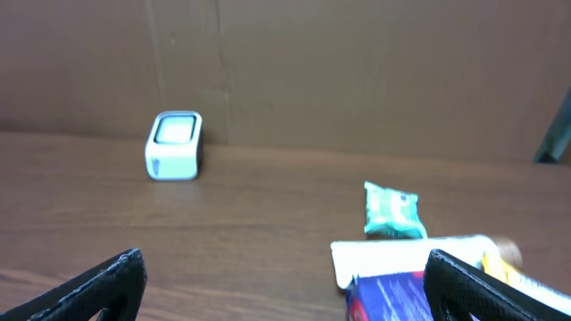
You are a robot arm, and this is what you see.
Input: point (357, 102) further than 100 centimetres from cam
Reply YES or NO.
Output: NO
Input: point (240, 303) further than 20 centimetres from cam
Reply YES or NO.
Output: YES
Input: point (310, 142) further than 89 centimetres from cam
Reply YES or NO.
Output: NO
Input: point (129, 169) further than 80 centimetres from cam
Reply YES or NO.
Output: NO
Input: point (98, 256) further than 17 centimetres from cam
Reply YES or NO.
Output: YES
